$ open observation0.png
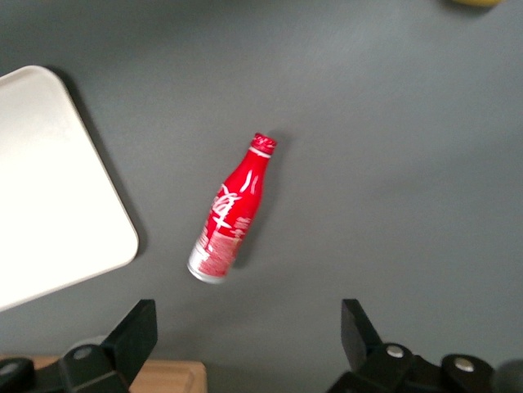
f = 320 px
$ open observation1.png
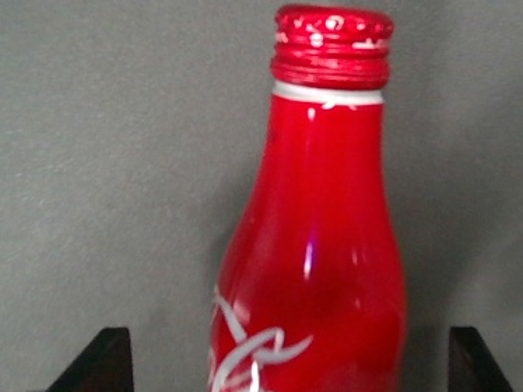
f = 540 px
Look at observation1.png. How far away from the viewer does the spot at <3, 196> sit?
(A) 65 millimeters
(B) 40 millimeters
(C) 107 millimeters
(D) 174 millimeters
(D)
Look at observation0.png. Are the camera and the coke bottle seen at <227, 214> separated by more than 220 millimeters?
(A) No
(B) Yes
(B)
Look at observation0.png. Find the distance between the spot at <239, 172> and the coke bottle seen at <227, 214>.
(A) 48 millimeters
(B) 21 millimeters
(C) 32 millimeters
(A)
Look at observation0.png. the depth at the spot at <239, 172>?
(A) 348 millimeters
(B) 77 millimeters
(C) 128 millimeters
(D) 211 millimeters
(A)
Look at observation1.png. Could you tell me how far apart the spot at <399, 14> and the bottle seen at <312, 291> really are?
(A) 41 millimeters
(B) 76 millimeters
(B)
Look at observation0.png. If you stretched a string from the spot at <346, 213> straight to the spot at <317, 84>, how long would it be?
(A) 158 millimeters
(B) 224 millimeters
(A)
